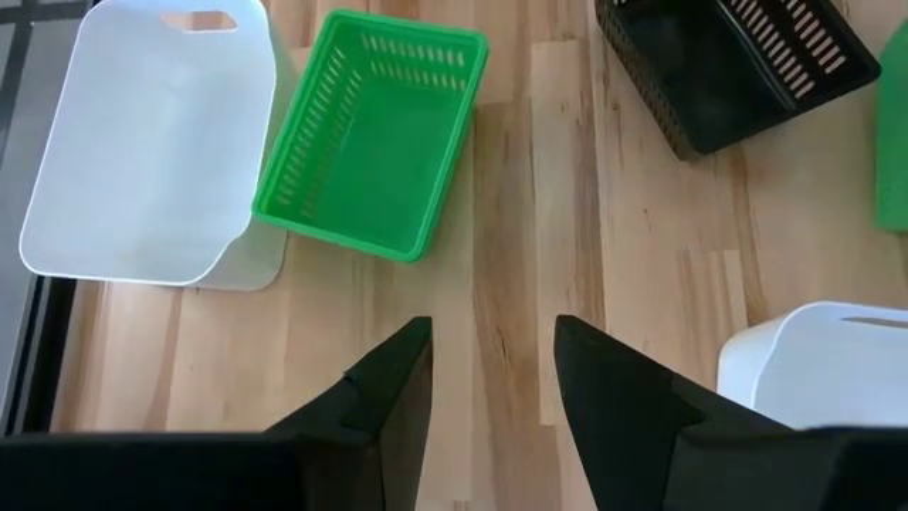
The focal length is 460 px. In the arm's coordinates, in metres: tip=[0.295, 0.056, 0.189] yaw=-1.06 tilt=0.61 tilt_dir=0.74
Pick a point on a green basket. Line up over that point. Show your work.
Green basket: at (372, 135)
Spot straight below the gripper: (521, 362)
Offset right in the picture ≈ -0.110 m
Offset up in the picture ≈ 0.173 m
Picture right, in the arm's axes = (cos(yaw), sin(yaw)) = (cos(-1.06), sin(-1.06)) = (0.489, -0.872)
Picture up, in the arm's axes = (-sin(yaw), cos(yaw)) = (0.872, 0.489)
Move = offset right * picture right + offset up * picture up = -0.110 * (0.489, -0.872) + 0.173 * (0.872, 0.489) = (0.097, 0.181) m
New position = tip + move = (0.295, 0.056) + (0.097, 0.181) = (0.392, 0.237) m
Distance to move = sqrt(0.097^2 + 0.181^2) = 0.205 m
Lined up before the move (within 0.02 m)? 0.205 >= 0.02, so no
